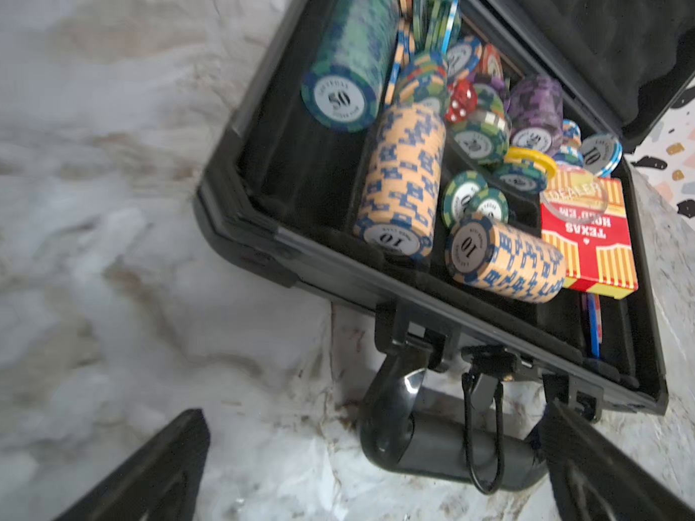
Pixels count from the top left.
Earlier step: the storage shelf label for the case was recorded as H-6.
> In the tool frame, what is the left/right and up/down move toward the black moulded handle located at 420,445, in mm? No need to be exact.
19mm to the right; 54mm down
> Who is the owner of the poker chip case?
The photo does not reveal who owns the case.
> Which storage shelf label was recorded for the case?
Shelf label H-6.
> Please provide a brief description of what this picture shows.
An open black case holding poker chips, a red die and a red and yellow Texas Hold'em box rests on a marbled surface, with dark gripper fingers visible at the lower edge.
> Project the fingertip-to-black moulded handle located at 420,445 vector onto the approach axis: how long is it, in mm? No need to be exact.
29mm
